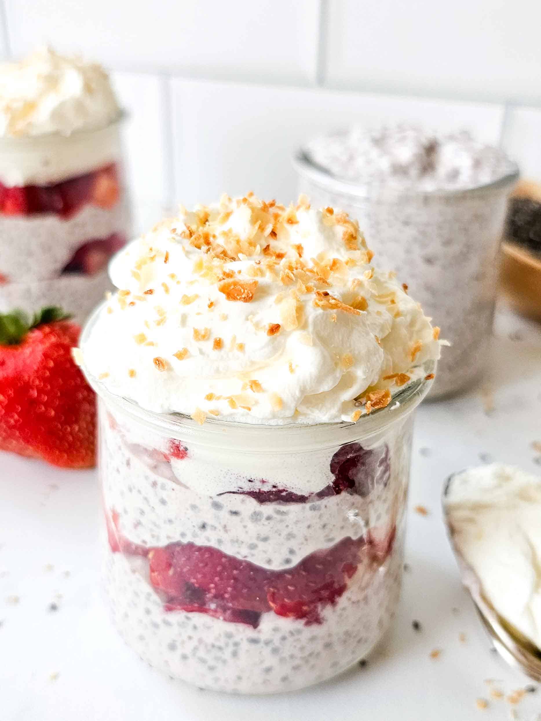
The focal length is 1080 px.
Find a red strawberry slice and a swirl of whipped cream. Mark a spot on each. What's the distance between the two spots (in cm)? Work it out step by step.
Red strawberry slice: at (208, 577), depth ~ 25.7 cm
Swirl of whipped cream: at (257, 317), depth ~ 24.7 cm
Offset in the image plane ~ 6.2 cm
Depth offset = 25.7 - 24.7 = 1.0 cm
Total distance = sqrt(offset in the image plane**2 + depth offset**2) = sqrt(6.2**2 + 1.0**2) = 6.3 cm
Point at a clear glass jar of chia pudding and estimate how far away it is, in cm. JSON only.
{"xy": [255, 541], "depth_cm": 25.1}
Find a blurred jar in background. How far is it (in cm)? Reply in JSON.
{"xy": [425, 223], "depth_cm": 37.3}
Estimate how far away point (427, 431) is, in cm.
39.0
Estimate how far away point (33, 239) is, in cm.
40.3
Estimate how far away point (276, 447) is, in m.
0.241
